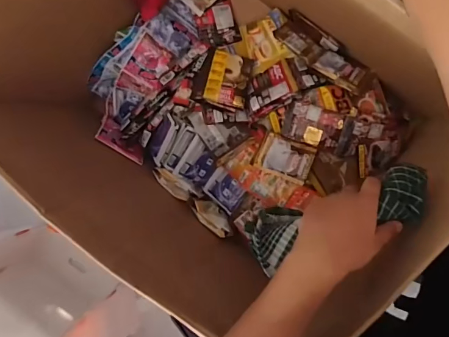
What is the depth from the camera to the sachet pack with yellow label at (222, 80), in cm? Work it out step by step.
Opposite edges: (226, 48), (212, 106)
Actual size across the view ≈ 11.0 cm
Size in the image = √((226 − 212)² + (106 − 48)²) = 60 px
Focal length ≈ 360 px
Distance from the camera = focal length × actual size ÷ size in the image = 360 × 11.0 ÷ 60 = 66.0 cm
